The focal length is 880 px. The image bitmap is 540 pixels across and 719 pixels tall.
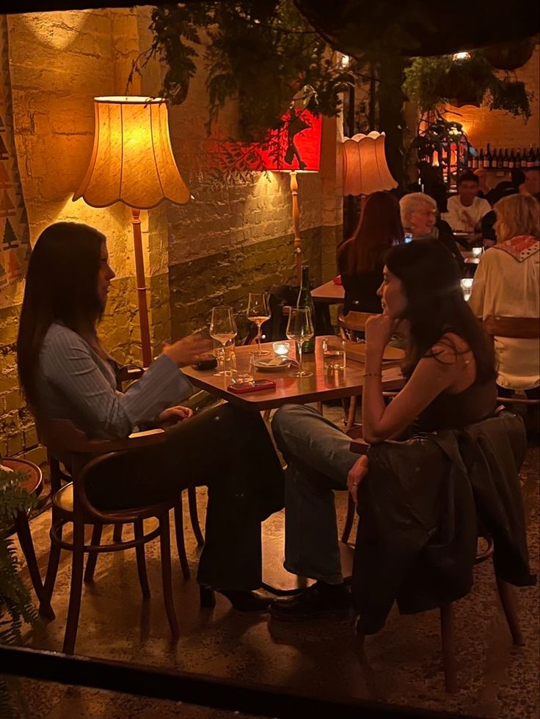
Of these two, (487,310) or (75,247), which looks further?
(75,247)

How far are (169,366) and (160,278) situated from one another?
4.37ft

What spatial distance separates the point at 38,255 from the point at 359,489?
91cm

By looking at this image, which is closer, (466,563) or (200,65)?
(200,65)

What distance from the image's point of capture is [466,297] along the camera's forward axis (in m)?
1.80

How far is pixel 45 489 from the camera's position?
3059mm

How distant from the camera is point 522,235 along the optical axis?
5.47 feet

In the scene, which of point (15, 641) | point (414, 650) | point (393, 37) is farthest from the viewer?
point (414, 650)

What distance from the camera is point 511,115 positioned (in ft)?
4.33

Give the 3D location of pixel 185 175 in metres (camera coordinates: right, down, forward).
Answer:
(-0.25, -0.55, 2.61)

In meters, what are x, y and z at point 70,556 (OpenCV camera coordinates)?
(-0.62, 0.62, 2.73)

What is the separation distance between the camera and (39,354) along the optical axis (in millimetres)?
2021

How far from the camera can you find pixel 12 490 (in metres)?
1.54

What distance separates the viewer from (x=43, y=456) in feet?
10.0

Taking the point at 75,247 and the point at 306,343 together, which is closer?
the point at 75,247

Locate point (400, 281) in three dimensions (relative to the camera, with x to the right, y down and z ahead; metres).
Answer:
(0.27, -0.16, 1.80)

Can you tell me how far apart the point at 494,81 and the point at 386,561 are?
42.6 inches

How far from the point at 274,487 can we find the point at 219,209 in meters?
0.77

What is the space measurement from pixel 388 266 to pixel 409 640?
990 mm

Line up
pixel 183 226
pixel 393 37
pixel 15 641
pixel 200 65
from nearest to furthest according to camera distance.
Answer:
pixel 393 37, pixel 200 65, pixel 15 641, pixel 183 226

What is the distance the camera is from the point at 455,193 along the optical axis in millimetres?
1453

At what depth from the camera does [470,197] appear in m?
1.48

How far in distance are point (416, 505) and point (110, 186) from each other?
154 centimetres
